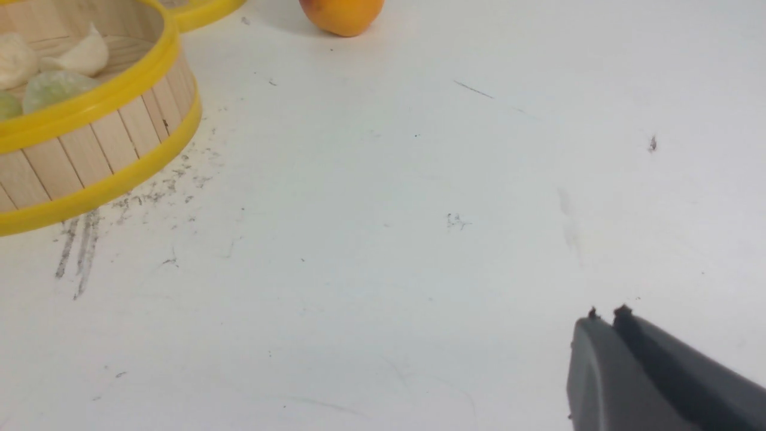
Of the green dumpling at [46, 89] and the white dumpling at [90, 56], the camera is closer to the green dumpling.
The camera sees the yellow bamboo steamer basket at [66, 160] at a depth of 315 millimetres.
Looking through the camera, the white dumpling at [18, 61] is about 394 millimetres away.
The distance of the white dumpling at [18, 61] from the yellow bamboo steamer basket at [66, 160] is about 141 millimetres.
